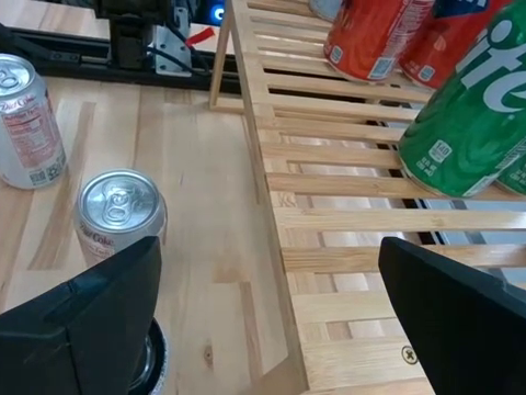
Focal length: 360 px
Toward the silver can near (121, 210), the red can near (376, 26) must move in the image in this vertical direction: down.
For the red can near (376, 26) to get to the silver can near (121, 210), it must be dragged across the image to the left.
